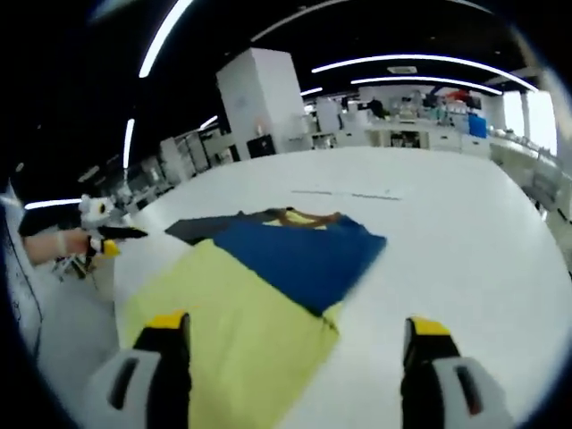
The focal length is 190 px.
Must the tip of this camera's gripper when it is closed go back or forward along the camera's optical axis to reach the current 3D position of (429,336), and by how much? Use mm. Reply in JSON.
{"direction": "back", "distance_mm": 64}

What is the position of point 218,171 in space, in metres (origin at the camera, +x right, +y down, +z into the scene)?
(-0.615, -0.470, 1.377)

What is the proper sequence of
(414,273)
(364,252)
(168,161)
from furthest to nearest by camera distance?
(168,161), (364,252), (414,273)

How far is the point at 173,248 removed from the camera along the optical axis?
42.6cm

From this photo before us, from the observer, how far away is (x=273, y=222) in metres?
0.38

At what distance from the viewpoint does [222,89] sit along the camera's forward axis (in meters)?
2.51

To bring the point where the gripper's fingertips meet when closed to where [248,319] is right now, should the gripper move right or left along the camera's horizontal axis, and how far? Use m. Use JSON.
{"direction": "left", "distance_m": 0.066}

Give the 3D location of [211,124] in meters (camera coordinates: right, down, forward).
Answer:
(-2.626, -3.301, 4.823)

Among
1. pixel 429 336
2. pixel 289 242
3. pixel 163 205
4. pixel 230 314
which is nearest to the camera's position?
pixel 429 336

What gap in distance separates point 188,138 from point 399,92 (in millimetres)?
6961

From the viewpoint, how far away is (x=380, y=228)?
0.947 feet

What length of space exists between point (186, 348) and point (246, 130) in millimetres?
3300

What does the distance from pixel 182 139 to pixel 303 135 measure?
466.7 centimetres

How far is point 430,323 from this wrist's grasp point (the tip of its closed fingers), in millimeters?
84

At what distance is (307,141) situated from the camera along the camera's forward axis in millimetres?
2917

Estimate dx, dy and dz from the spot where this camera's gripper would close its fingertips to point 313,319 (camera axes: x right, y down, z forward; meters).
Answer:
(0.009, 0.042, 0.057)

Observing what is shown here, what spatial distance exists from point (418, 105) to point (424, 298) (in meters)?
6.28

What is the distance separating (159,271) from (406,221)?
1.754ft

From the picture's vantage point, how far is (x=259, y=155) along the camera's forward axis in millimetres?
2657

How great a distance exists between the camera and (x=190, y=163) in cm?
522.8

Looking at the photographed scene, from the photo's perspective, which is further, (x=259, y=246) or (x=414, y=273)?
(x=259, y=246)

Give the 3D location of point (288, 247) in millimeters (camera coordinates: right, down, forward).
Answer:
(-10, 29, 296)

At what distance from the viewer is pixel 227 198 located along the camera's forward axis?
2.070ft

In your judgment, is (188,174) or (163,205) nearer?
(163,205)

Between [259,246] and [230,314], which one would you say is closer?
[230,314]

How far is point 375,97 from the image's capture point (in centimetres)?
452.4

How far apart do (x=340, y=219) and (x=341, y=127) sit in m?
2.29
